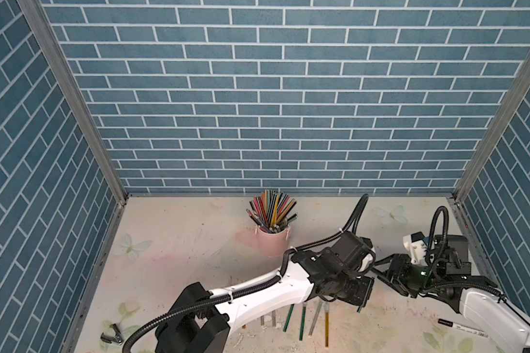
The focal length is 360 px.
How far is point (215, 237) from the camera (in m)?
1.120
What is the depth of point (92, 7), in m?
0.812
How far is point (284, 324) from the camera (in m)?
0.932
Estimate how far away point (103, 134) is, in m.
1.082
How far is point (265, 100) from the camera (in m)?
0.993
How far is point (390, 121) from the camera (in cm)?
104.9
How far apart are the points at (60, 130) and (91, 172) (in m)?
0.186
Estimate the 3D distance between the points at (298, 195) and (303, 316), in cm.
46.0
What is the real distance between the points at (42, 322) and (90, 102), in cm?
59.8
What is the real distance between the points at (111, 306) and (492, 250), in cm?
114.3
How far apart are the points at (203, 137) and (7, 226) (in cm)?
55.6
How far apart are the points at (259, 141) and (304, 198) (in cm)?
26.3
